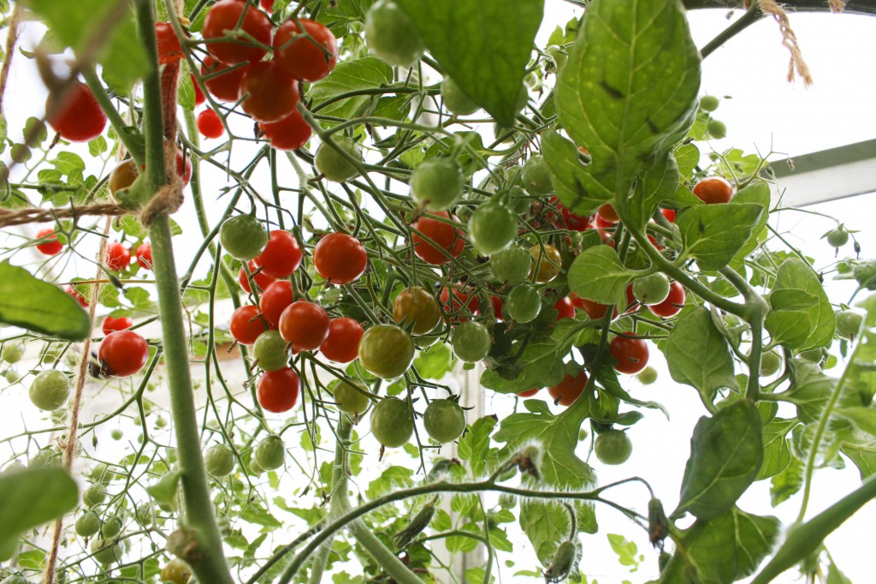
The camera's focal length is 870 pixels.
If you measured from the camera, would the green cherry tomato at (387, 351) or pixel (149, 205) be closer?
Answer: Pixel (149, 205).
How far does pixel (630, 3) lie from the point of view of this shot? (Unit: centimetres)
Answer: 31.0 cm.
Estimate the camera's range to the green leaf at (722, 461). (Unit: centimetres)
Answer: 34.8 cm.
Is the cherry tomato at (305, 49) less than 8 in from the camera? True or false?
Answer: False.
